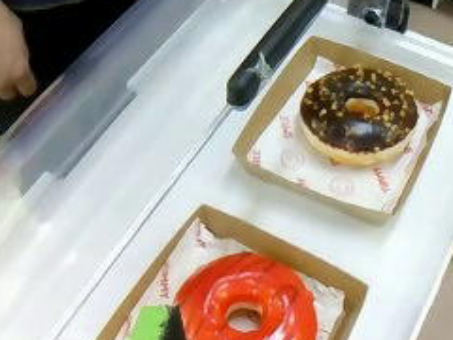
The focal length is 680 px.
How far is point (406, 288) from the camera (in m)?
0.463
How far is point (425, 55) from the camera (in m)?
0.593
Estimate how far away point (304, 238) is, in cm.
48.5
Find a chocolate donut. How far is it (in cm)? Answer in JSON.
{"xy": [355, 112], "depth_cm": 53.5}
